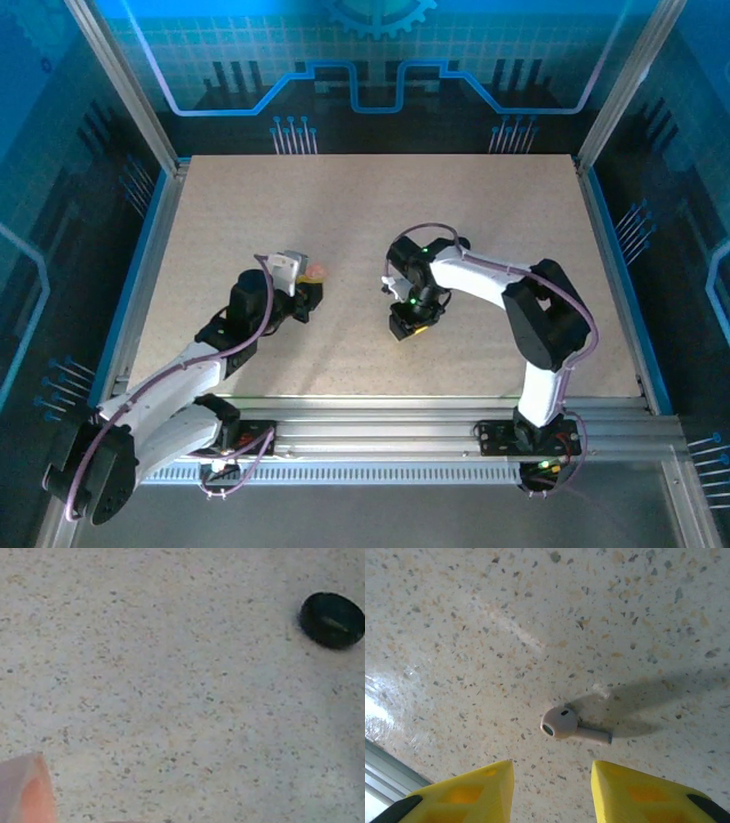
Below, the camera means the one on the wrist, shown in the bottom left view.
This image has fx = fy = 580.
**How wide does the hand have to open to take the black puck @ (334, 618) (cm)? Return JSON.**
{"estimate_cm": 4.9}

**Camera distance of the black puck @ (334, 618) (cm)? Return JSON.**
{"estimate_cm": 41.3}

